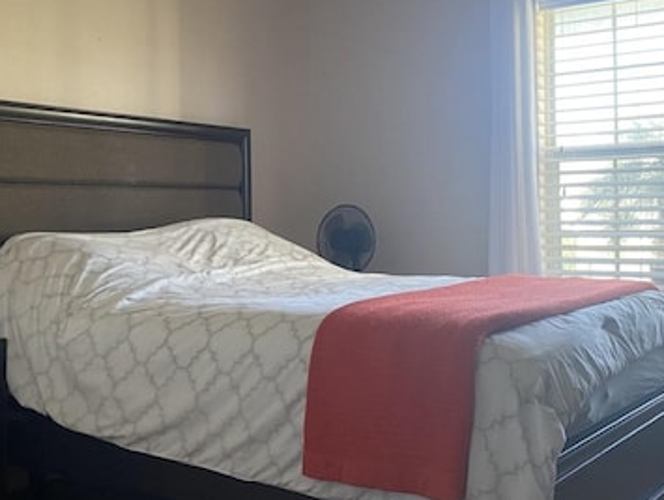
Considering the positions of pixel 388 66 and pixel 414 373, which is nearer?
pixel 414 373

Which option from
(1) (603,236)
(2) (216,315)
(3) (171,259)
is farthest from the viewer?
(1) (603,236)

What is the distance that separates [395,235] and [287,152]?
2.41 feet

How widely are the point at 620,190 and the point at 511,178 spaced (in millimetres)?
486

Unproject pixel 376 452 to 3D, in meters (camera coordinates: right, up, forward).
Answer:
(0.10, -0.47, 2.09)

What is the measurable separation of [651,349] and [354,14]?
8.93ft

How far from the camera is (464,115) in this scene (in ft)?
14.3

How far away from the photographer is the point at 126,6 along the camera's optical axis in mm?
3754

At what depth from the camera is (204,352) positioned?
2433 mm

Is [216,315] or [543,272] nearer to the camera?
[216,315]

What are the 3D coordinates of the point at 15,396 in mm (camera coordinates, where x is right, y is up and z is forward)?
(-985, -452, 2817)

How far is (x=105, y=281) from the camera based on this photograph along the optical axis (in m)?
2.88

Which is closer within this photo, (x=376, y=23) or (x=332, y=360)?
(x=332, y=360)

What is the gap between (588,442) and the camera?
2.22 metres

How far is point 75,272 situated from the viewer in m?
2.90

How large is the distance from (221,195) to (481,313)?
7.31 ft

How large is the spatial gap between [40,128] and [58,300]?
0.83 m

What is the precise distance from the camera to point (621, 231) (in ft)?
13.1

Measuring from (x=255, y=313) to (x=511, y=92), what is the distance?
7.04 ft

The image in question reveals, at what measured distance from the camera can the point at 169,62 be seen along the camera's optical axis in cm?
398

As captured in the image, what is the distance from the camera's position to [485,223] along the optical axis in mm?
4329

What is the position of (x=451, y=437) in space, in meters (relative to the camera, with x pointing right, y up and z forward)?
(0.26, -0.41, 1.98)

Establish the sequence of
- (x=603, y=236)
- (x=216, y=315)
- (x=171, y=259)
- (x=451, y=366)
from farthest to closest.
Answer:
(x=603, y=236) → (x=171, y=259) → (x=216, y=315) → (x=451, y=366)
